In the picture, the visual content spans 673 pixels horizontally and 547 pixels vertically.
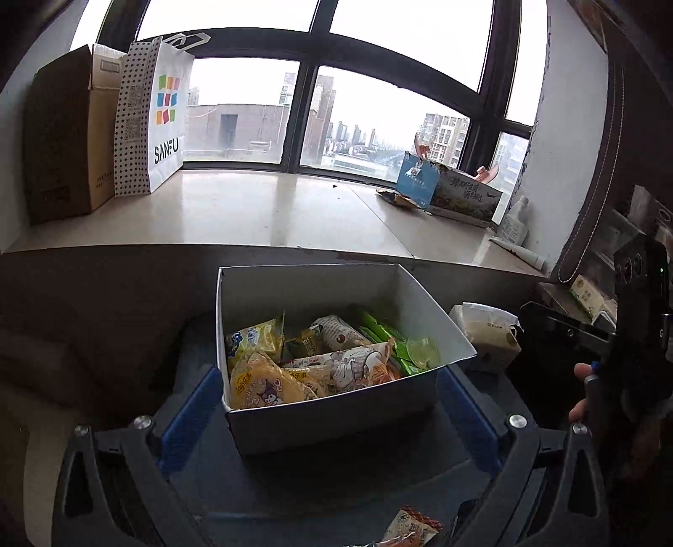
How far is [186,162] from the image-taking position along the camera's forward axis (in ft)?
2.308

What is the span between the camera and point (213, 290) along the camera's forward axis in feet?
1.243

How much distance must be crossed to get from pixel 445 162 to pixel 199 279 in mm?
1028

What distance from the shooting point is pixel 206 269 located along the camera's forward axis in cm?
35.8

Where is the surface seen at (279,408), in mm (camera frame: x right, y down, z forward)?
(-42, 93, 188)

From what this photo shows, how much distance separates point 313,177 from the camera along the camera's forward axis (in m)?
0.802

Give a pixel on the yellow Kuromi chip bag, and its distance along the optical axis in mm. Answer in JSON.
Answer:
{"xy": [269, 389], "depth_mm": 242}

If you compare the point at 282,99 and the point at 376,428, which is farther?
the point at 282,99

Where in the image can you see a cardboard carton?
(63, 139)

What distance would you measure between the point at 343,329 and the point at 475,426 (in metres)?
0.288

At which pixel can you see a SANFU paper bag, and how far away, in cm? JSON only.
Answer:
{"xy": [154, 122], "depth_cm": 40.4}

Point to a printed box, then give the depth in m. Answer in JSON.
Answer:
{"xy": [450, 192], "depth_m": 0.696}

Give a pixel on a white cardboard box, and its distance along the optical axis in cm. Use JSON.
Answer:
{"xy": [337, 425], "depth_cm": 25.2}

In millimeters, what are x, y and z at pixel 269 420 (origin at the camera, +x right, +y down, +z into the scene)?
(-53, 109, 196)

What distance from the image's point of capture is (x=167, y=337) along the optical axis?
0.408 m

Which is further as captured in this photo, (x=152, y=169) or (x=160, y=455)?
(x=152, y=169)

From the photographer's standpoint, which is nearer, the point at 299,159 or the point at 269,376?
the point at 269,376

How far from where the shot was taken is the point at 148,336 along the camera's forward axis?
1.307ft

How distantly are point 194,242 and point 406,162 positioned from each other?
0.765m

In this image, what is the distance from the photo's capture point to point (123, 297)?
34.2 centimetres

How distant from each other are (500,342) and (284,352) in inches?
14.21

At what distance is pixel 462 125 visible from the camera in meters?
0.821
